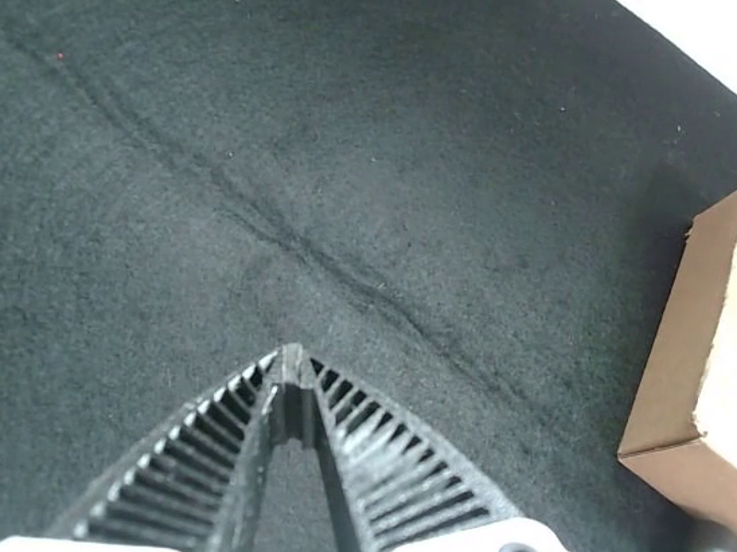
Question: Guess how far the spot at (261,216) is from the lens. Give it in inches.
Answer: 8.1 in

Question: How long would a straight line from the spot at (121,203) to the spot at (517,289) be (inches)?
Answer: 5.7 in

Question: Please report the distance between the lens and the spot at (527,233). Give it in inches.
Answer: 10.1 in

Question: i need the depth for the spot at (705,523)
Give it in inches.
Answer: 8.3 in

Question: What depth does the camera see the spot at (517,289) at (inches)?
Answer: 9.4 in

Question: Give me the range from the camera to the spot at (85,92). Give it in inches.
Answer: 7.9 in

